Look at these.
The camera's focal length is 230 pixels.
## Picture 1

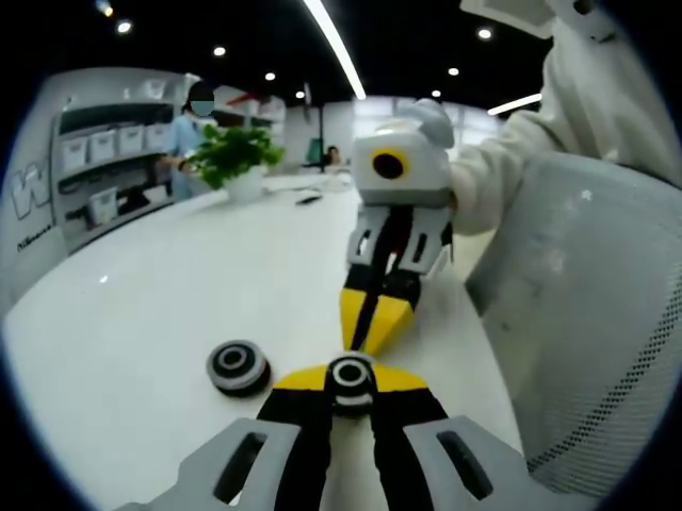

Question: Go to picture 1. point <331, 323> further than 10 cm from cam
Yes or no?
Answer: Yes

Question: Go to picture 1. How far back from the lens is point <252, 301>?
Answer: 21.4 cm

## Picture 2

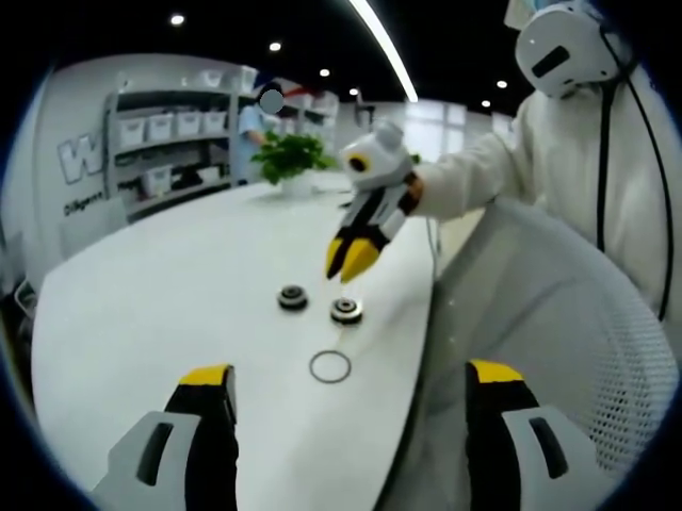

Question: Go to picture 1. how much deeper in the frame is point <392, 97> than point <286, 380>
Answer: 408.7 cm

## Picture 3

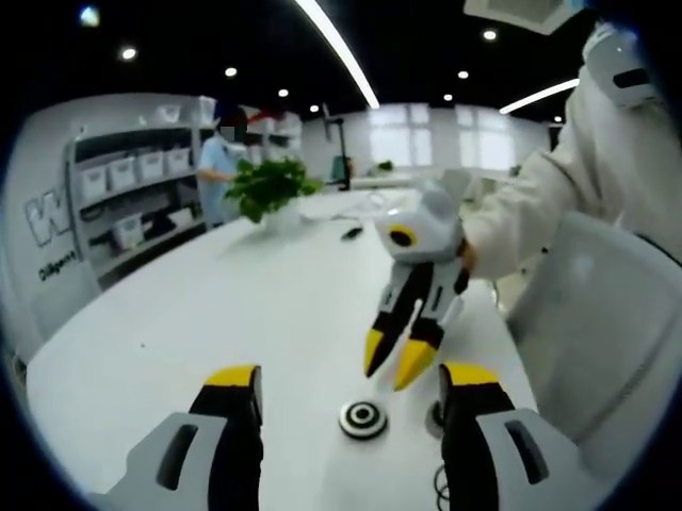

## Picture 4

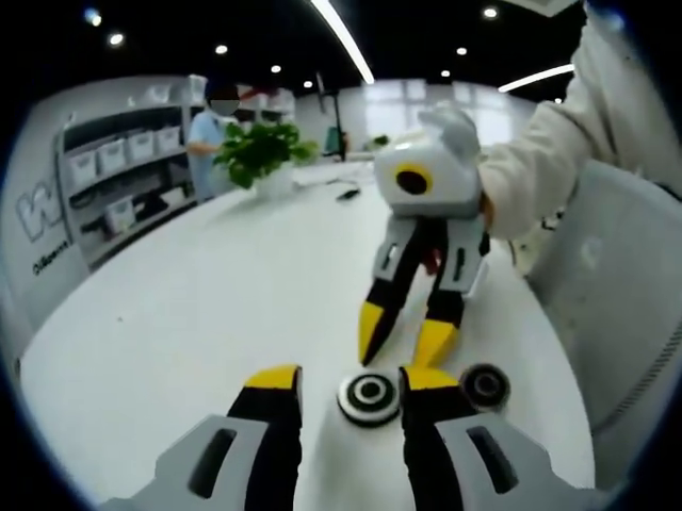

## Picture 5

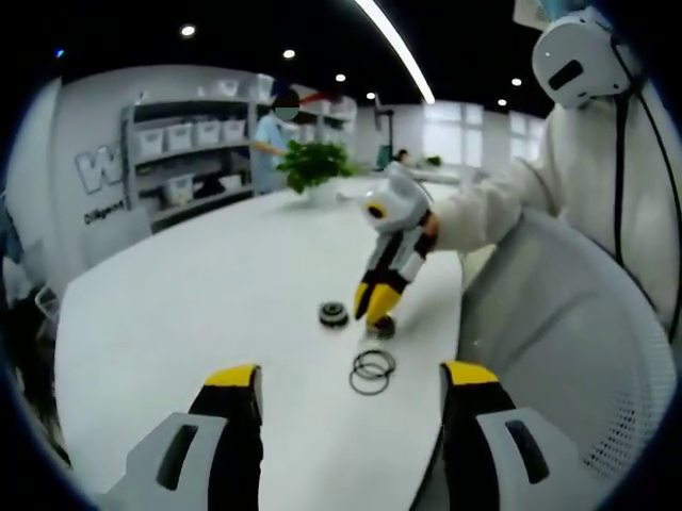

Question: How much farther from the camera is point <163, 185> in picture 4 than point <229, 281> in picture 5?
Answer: 150.5 cm

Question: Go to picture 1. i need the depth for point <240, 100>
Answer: 289.6 cm

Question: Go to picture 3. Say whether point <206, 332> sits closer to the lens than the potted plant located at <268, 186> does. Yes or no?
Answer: Yes

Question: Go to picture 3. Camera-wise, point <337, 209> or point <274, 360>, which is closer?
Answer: Point <274, 360>

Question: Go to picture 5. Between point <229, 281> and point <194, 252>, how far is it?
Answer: 26.1 cm

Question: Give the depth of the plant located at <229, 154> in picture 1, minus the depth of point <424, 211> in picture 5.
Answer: 33.9 cm

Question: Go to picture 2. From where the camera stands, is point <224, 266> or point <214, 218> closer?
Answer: Point <224, 266>

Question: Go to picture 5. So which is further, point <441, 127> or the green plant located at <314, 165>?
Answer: Point <441, 127>

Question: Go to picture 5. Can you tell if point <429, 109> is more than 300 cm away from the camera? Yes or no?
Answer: Yes

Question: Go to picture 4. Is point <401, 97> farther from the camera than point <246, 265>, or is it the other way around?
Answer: Point <401, 97>

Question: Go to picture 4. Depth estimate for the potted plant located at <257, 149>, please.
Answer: 61.8 cm

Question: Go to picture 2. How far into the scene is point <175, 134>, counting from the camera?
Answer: 144.7 cm

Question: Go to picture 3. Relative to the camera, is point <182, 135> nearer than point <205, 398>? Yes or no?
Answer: No

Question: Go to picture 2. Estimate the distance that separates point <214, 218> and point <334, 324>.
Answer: 63.1 cm

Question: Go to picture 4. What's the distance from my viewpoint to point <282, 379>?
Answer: 9.2 cm

